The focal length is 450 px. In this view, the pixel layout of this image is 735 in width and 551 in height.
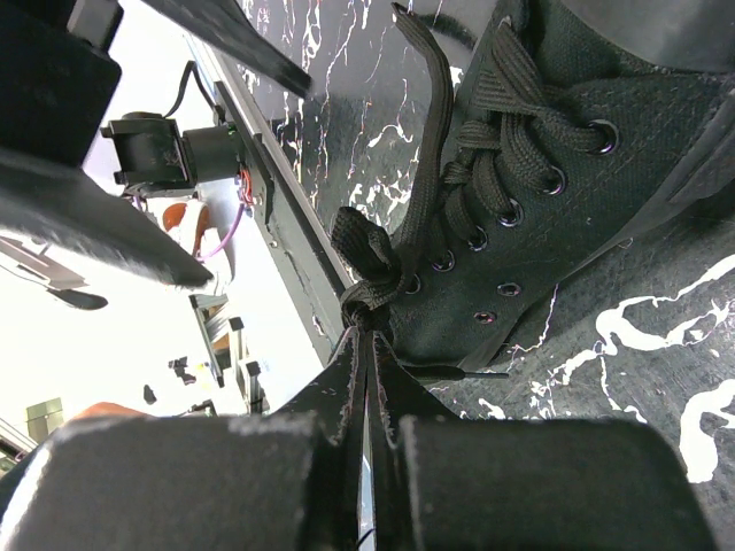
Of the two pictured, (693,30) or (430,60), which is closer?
(693,30)

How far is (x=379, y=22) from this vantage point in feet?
0.816

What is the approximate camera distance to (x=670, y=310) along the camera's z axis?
14.9 centimetres

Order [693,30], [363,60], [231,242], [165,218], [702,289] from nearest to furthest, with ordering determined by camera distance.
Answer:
1. [693,30]
2. [702,289]
3. [363,60]
4. [231,242]
5. [165,218]

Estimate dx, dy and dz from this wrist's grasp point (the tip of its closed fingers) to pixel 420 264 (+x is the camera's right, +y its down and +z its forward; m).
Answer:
(0.020, -0.025, 0.017)

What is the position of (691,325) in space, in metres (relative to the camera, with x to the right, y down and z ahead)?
(0.104, 0.015, 0.144)

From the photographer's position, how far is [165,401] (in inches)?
114.49

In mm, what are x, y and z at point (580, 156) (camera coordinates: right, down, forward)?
(53, -31, 113)

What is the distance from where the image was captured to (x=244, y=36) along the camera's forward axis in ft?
0.390

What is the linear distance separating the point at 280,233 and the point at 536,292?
0.394m

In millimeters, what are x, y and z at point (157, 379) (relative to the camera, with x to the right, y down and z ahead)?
(-1382, 639, 2886)

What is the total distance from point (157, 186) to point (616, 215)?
488mm

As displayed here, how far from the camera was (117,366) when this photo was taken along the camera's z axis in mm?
2819

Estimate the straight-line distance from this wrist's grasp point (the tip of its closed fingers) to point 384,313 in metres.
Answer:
0.010

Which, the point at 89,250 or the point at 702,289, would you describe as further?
the point at 702,289

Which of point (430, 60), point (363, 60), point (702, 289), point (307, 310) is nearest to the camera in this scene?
point (702, 289)

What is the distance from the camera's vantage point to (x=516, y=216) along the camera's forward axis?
13.3 centimetres

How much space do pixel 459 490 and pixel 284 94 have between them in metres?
0.422

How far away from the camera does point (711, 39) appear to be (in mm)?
87

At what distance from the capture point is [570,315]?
0.186m

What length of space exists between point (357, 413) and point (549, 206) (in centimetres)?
8.2

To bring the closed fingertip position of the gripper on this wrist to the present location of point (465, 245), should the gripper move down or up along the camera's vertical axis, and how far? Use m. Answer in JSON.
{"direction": "up", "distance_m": 0.031}

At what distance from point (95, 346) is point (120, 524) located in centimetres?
326.2

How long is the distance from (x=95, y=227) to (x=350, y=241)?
65 millimetres

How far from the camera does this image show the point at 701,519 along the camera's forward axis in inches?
1.19

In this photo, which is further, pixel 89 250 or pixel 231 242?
pixel 231 242

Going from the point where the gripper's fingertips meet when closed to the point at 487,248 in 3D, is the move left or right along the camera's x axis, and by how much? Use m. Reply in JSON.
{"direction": "right", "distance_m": 0.039}
